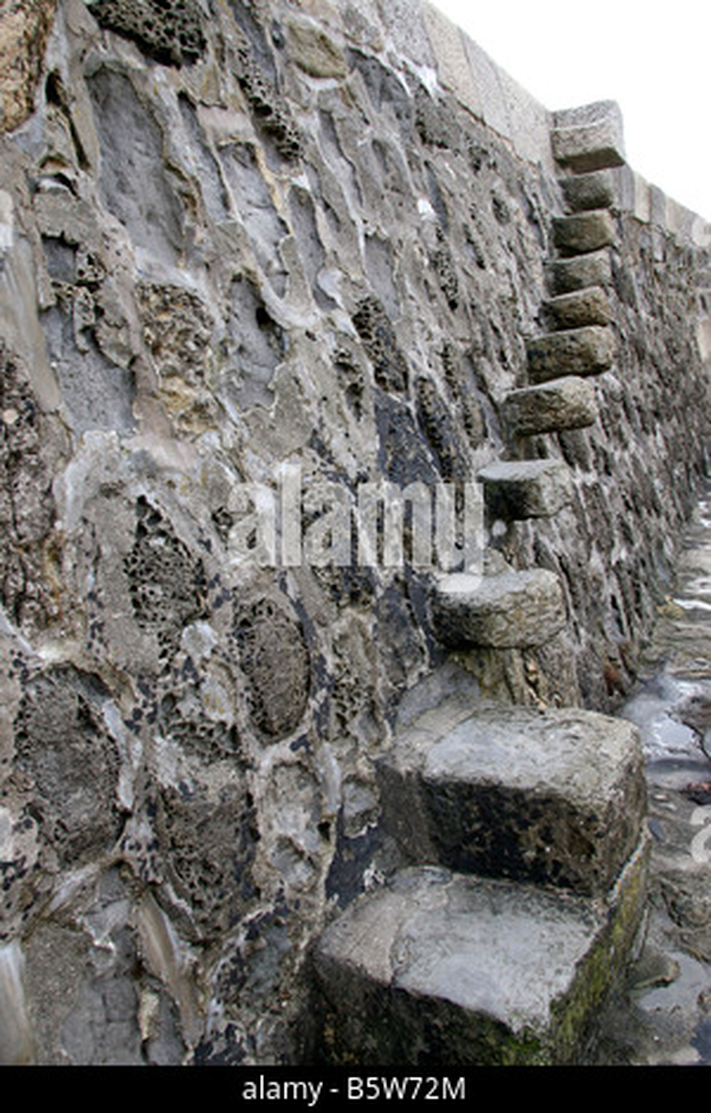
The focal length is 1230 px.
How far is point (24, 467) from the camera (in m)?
2.242
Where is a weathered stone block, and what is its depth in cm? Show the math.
Pixel: (472, 969)
Endpoints: (323, 995), (633, 938)
Span in the image = √((633 − 323)² + (995 − 938)²) = 315 px
Physical span ≈ 67.3 cm
Depth = focal length × physical span / span in the image = 1230 × 67.3 / 315 = 262.8 cm
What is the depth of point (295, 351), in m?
3.003
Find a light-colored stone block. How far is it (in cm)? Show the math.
Pixel: (527, 792)
Endpoints: (380, 782), (645, 806)
Span in the image = √((645 − 380)² + (806 − 782)²) = 266 px
Physical span ≈ 63.1 cm
Depth = focal length × physical span / span in the image = 1230 × 63.1 / 266 = 291.8 cm
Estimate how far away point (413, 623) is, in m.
3.334
